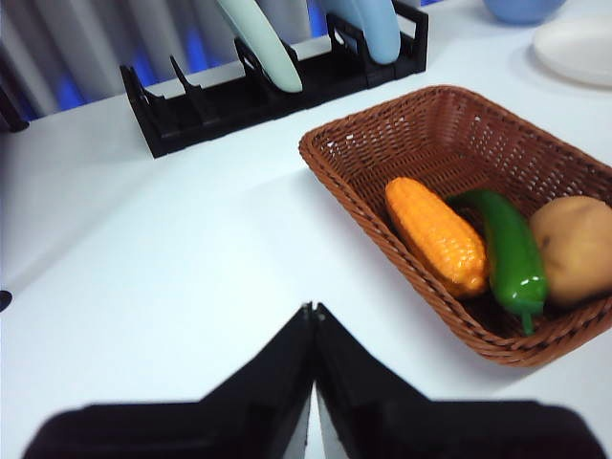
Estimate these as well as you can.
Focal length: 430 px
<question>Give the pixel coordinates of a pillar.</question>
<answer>No pillar in view, so I can't say.</answer>
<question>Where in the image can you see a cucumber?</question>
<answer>(509, 252)</answer>
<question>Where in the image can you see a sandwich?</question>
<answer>I can't find the sandwich in this picture.</answer>
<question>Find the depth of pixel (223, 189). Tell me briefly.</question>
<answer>Depth: 0.489 m.</answer>
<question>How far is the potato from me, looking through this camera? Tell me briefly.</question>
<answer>0.271 m from the camera.</answer>
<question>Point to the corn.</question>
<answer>(437, 234)</answer>
